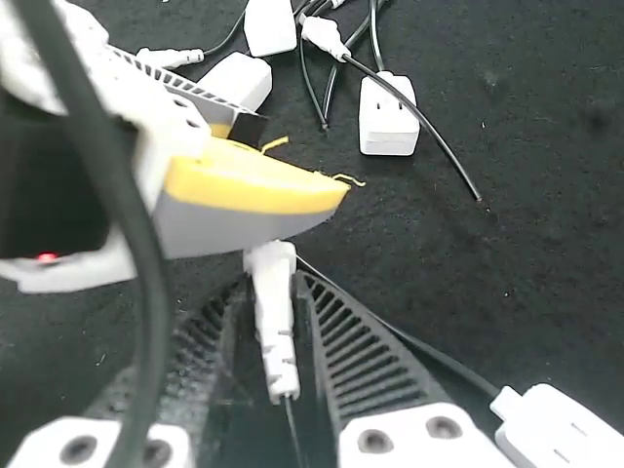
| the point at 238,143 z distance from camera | 6 inches. |
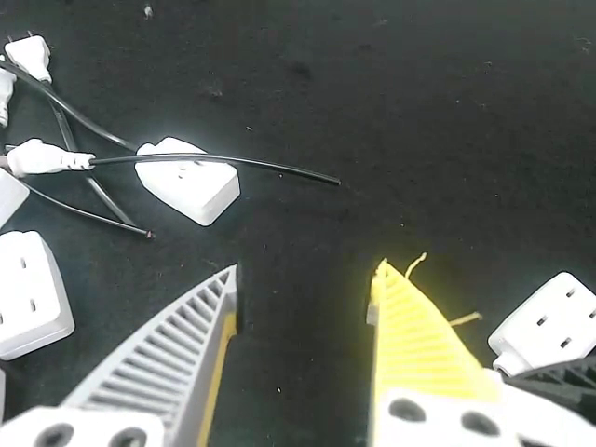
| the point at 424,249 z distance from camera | 8 inches. |
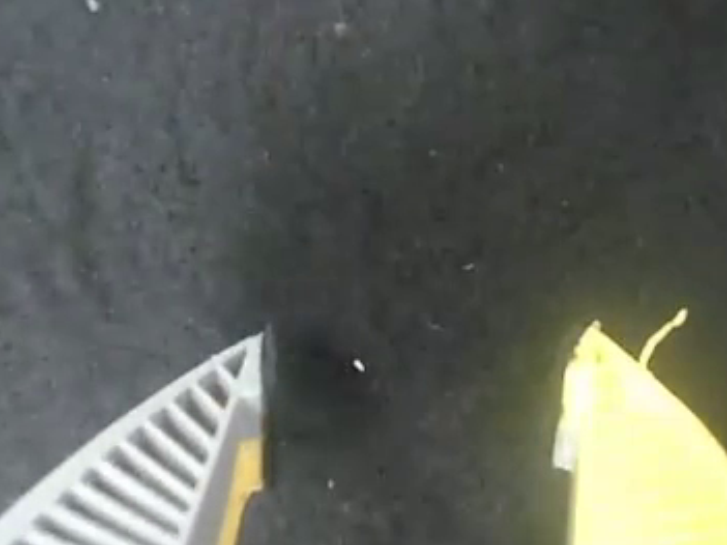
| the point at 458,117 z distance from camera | 5 inches. |
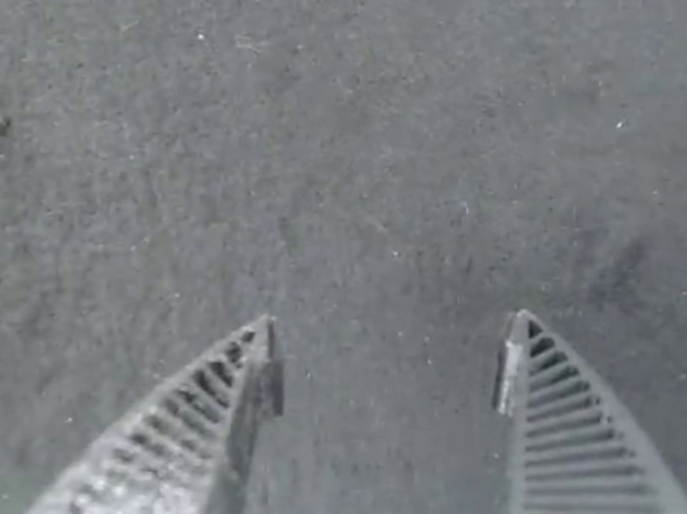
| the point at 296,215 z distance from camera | 7 inches. |
